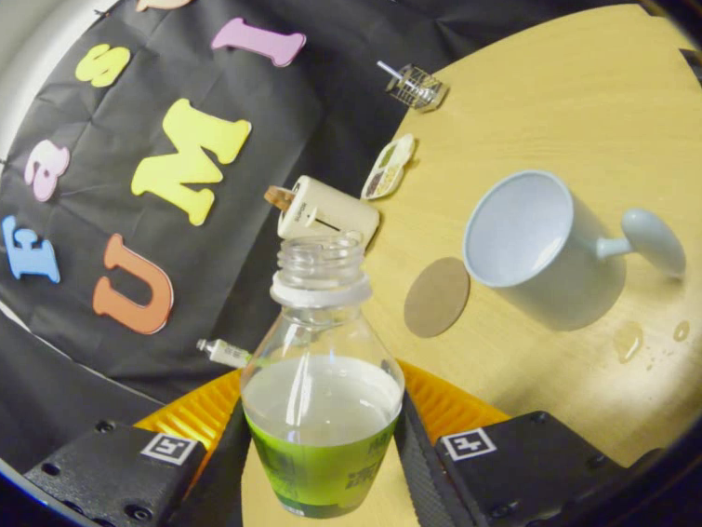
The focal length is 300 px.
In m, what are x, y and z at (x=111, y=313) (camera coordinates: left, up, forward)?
(0.805, -0.216, 0.762)

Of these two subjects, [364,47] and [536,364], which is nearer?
[536,364]

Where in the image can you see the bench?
(576,108)

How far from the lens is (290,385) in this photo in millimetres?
95

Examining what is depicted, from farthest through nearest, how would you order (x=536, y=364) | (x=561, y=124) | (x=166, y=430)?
(x=561, y=124) > (x=536, y=364) > (x=166, y=430)

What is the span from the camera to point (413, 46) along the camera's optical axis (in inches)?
26.27

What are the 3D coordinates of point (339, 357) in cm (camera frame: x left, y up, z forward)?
(0.3, -3.8, 10.1)

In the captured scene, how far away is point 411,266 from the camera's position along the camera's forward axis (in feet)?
1.448

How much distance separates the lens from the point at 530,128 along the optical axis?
11.33 inches

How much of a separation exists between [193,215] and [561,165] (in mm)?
826

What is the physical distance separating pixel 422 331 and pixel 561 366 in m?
0.191

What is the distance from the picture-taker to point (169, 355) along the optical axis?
2.731 ft

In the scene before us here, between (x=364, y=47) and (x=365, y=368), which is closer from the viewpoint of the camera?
(x=365, y=368)

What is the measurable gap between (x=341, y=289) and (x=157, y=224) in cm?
84.4

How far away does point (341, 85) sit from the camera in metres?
0.691

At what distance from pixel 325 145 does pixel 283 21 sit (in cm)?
51.1

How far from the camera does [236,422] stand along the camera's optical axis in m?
0.091

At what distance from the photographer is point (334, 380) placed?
0.097 meters
